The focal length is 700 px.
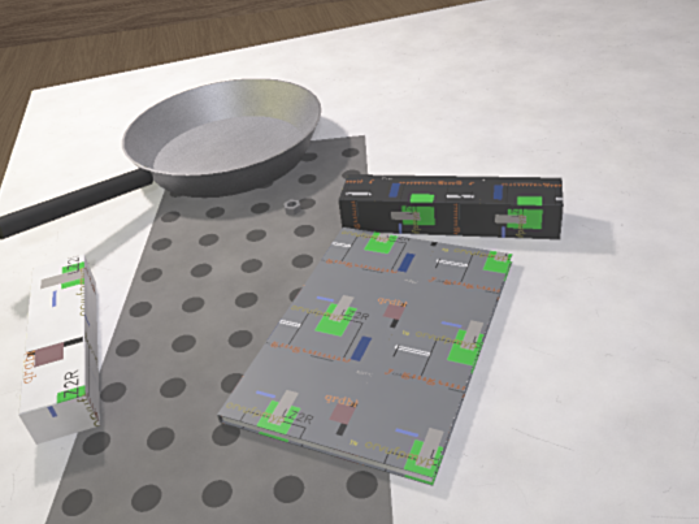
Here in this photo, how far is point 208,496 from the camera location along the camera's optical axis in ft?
1.561

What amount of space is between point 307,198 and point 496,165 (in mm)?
210

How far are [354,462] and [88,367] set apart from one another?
226 mm

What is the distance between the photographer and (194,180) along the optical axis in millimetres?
740

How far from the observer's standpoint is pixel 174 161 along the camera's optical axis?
84.2cm

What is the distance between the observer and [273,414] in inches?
20.21

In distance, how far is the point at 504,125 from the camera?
833 millimetres

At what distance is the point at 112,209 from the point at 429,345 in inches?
16.51

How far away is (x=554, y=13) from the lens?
43.03 inches

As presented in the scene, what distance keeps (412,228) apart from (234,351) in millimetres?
213

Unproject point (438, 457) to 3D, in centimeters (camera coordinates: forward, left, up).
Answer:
(47.1, -5.9, -13.0)

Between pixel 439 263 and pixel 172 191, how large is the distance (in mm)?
335

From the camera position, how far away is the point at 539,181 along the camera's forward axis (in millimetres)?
662

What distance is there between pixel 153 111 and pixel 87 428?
18.65 inches

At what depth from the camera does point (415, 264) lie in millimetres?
632

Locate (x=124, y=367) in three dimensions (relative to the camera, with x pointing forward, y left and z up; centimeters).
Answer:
(58.1, 18.9, -8.8)

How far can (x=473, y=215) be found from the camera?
65.4 centimetres

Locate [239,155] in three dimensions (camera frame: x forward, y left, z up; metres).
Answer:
(0.837, 0.133, 0.129)
